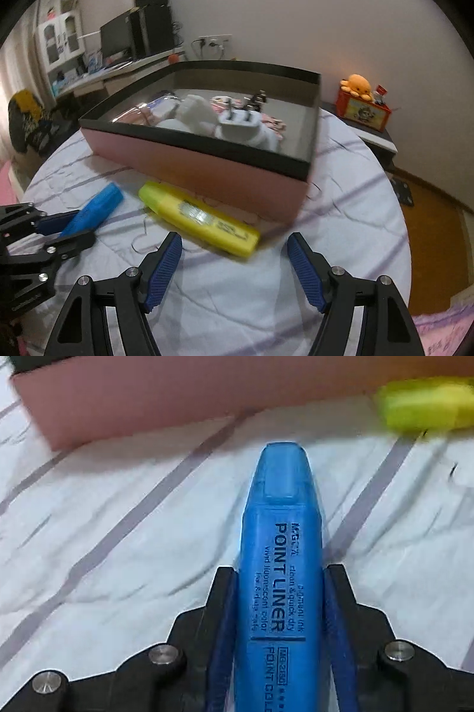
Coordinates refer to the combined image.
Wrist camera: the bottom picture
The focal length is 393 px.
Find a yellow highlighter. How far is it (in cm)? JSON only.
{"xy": [469, 404], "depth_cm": 15.4}
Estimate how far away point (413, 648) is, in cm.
7.4
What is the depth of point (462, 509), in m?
0.14
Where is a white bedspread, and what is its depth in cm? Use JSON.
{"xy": [31, 543], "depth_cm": 13.3}
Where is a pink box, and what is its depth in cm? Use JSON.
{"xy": [285, 365], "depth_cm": 16.2}
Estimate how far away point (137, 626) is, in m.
0.11
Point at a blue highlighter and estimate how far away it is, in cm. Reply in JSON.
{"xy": [278, 588], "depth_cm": 10.3}
